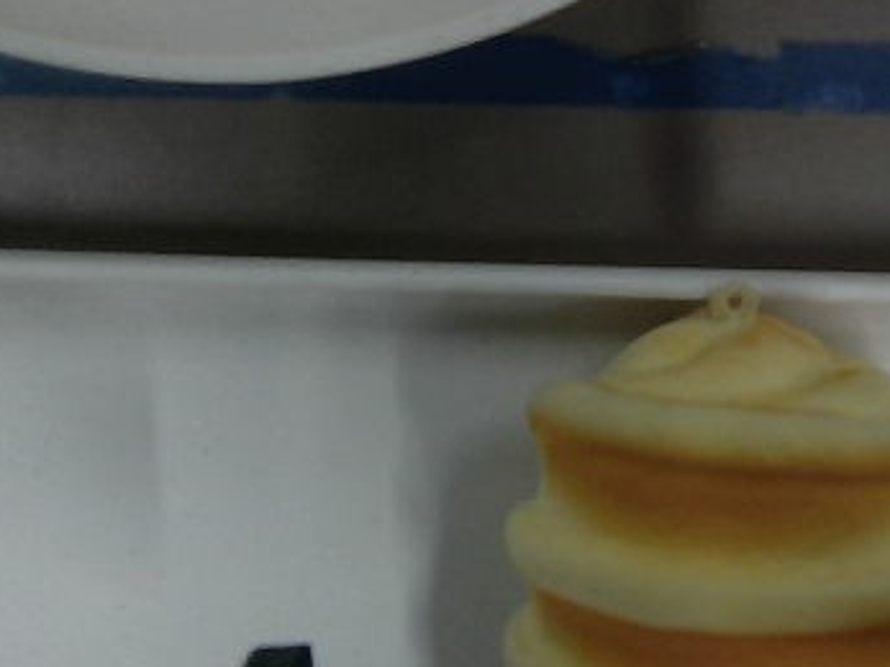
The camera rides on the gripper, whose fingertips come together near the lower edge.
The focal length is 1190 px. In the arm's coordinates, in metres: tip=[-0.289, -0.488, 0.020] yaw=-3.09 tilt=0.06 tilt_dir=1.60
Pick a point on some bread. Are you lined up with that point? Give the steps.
Bread: pixel (745, 596)
Where the gripper would land: (670, 665)
Offset right in the picture ≈ 0.007 m
Offset up in the picture ≈ 0.018 m
Picture right, in the arm's axes = (cos(yaw), sin(yaw)) = (cos(-3.09), sin(-3.09)) = (-0.999, -0.052)
Picture up, in the arm's axes = (-sin(yaw), cos(yaw)) = (0.052, -0.999)
Move = offset right · picture right + offset up · picture up = 0.007 · (-0.999, -0.052) + 0.018 · (0.052, -0.999) = (-0.006, -0.018) m
New position = tip + move = (-0.289, -0.488) + (-0.006, -0.018) = (-0.295, -0.506) m
Length of the move = √((-0.006)² + (-0.018)²) = 0.019 m
Lined up (within 0.02 m)? 0.019 < 0.02, so yes
